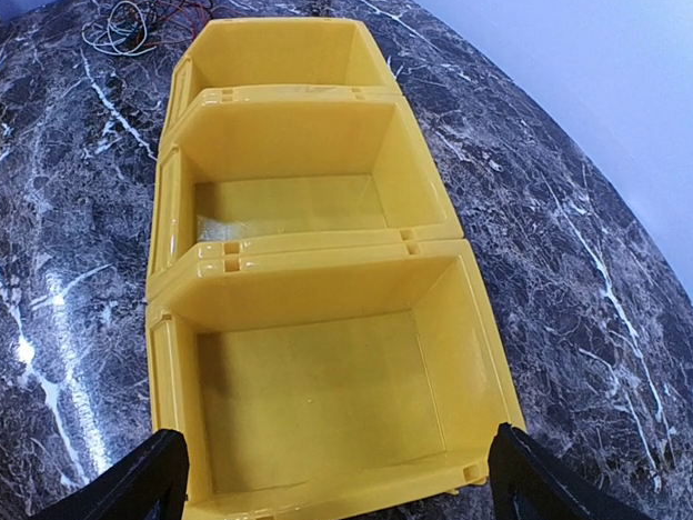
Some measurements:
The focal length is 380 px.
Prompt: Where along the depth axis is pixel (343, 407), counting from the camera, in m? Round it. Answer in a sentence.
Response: In this image, the depth of pixel (343, 407) is roughly 0.22 m.

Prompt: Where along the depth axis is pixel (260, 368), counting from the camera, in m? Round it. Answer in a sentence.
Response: In this image, the depth of pixel (260, 368) is roughly 0.22 m.

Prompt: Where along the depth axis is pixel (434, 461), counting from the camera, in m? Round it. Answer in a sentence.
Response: In this image, the depth of pixel (434, 461) is roughly 0.18 m.

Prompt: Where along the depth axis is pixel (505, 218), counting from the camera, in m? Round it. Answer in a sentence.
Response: In this image, the depth of pixel (505, 218) is roughly 0.32 m.

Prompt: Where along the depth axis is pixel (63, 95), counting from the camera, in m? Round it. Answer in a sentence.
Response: In this image, the depth of pixel (63, 95) is roughly 0.31 m.

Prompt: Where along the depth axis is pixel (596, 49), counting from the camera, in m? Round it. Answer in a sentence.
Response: In this image, the depth of pixel (596, 49) is roughly 0.36 m.

